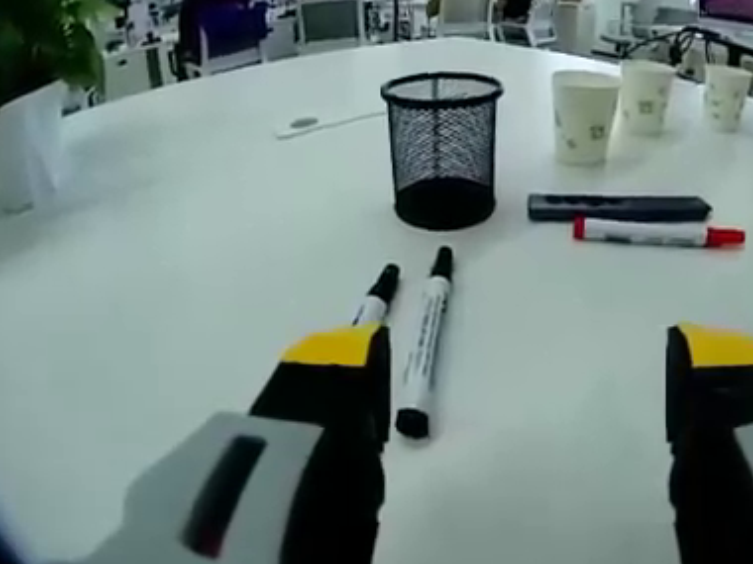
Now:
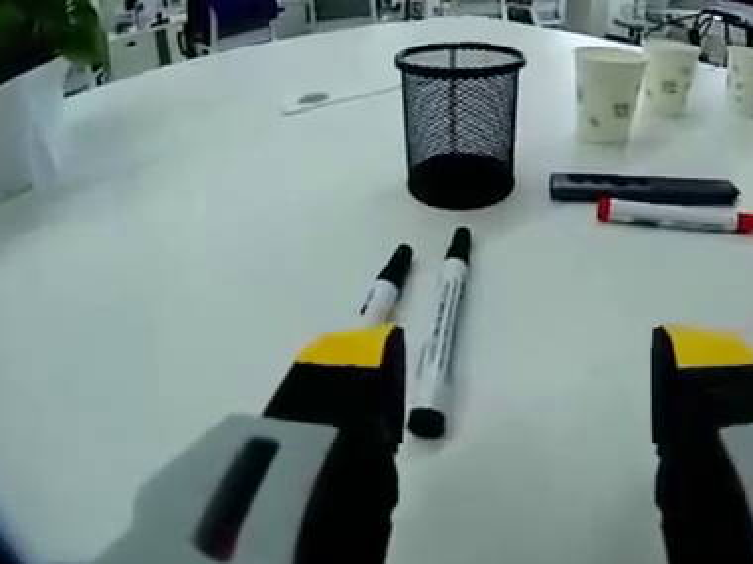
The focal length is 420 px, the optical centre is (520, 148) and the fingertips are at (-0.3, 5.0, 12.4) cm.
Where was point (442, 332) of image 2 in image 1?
[426, 343]
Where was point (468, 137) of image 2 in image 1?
[449, 163]
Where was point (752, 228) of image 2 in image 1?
[721, 242]
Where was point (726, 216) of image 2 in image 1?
[696, 232]
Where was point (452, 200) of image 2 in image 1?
[436, 222]
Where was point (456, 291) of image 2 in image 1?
[439, 306]
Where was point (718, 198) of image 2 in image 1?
[690, 215]
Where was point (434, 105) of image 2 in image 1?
[418, 134]
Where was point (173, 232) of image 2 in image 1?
[172, 252]
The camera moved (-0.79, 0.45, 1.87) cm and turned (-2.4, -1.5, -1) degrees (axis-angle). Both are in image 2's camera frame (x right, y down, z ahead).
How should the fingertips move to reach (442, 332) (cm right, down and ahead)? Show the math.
In image 1: (426, 343)
Lens distortion: too large to triangulate
Depth: about 17.2 cm
Right of the camera: about -3.5 cm
Down from the camera: about 8.2 cm
From the fingertips = (right, down, depth) - fingertips = (-3.5, 8.2, 17.2) - (-0.3, 5.0, 12.4) = (-3.2, 3.2, 4.8) cm
Between the fingers? no
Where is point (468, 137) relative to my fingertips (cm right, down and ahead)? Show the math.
In image 1: (449, 163)
Lens distortion: small
Corrected for the turn = (449, 163) rotated by (2.4, 1.5, 1) degrees = (460, 144)
Parallax in x = 460 - 468 = -8 px, too small to triangulate
Depth: about 26.4 cm
Right of the camera = (x - centre x) * depth / focal length = (468 - 520) * 26.4 / 420 = -3.3 cm
Down from the camera = (y - centre y) * depth / focal length = (137 - 148) * 26.4 / 420 = -0.7 cm
From the fingertips = (right, down, depth) - fingertips = (-3.3, -0.7, 26.4) - (-0.3, 5.0, 12.4) = (-3.0, -5.7, 14.0) cm
Between the fingers? no
